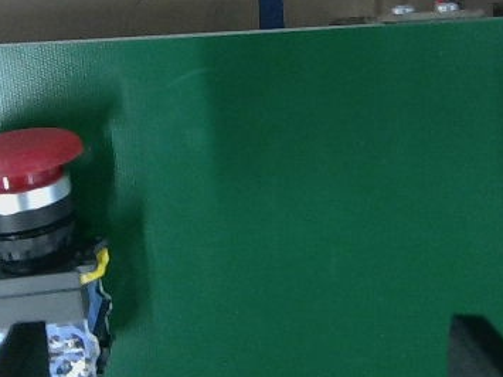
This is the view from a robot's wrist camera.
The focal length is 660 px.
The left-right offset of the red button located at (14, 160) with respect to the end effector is 0.066 m to the left.
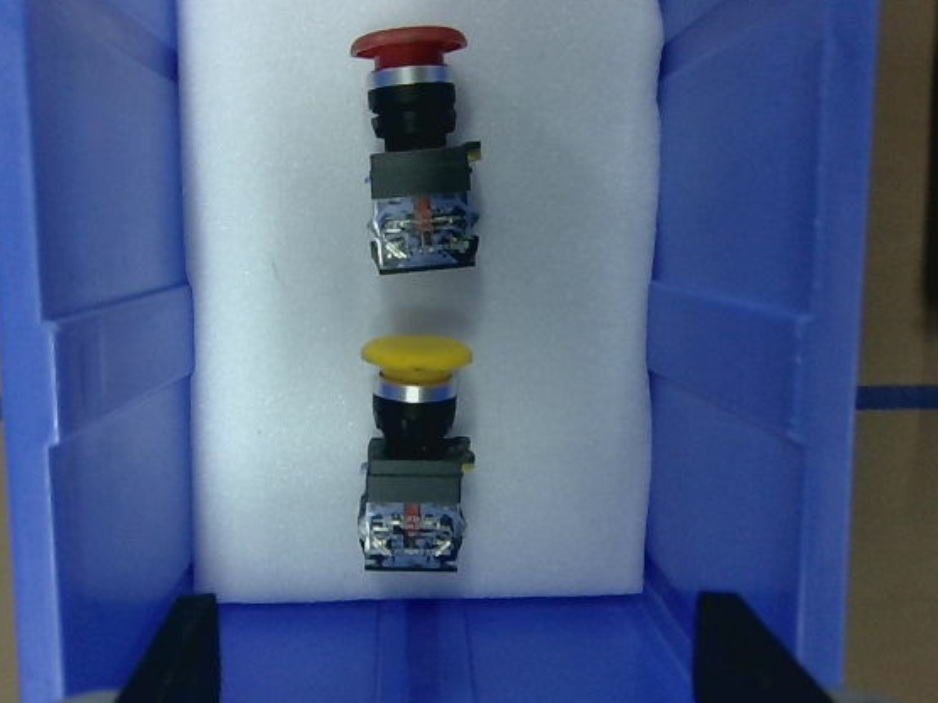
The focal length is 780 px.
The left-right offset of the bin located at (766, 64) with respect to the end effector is 0.082 m to the right.
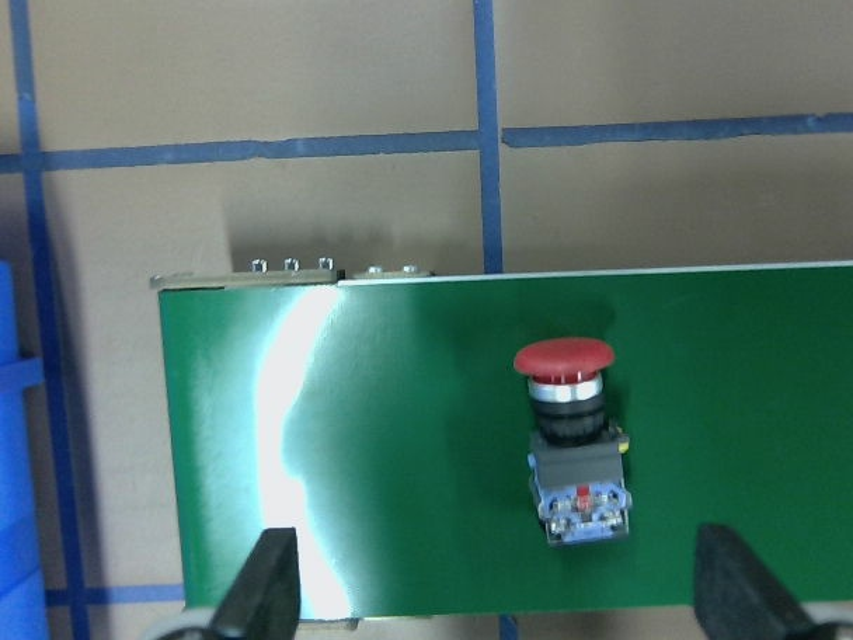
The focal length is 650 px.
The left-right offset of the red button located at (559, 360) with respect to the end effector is 0.030 m to the right.
